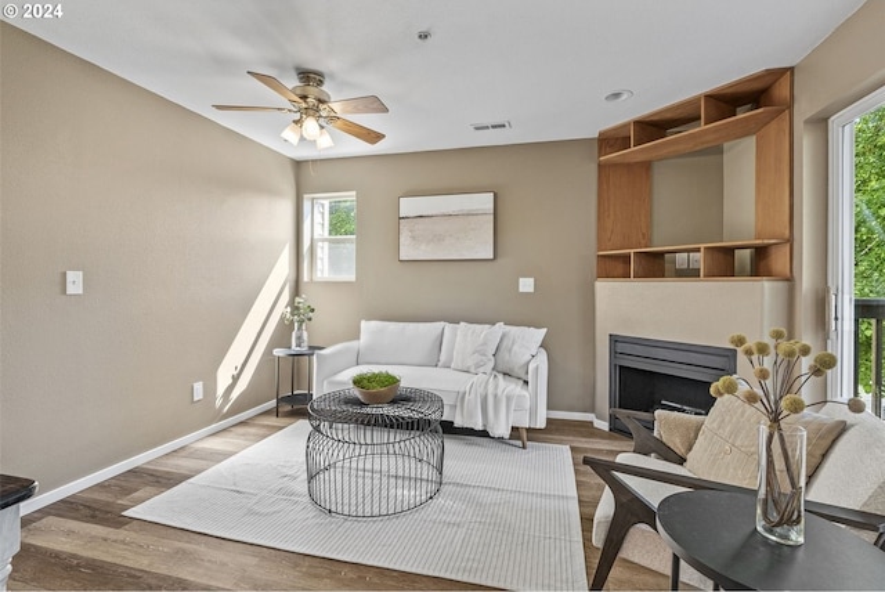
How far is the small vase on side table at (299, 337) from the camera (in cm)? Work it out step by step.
Edge pixels: (299, 321), (299, 350)
Actual size ~ 26.8 cm
Apparent size = 350 - 321 = 29 px
Focal length ~ 420 px
Distance from the camera = focal length * actual size / apparent size = 420 * 26.8 / 29 = 388.1 cm
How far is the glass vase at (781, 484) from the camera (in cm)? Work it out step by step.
Edge pixels: (784, 423), (780, 544)
Actual size ~ 29.4 cm
Apparent size = sqrt((784 - 780)**2 + (544 - 423)**2) = 121 px
Distance from the camera = focal length * actual size / apparent size = 420 * 29.4 / 121 = 102.0 cm
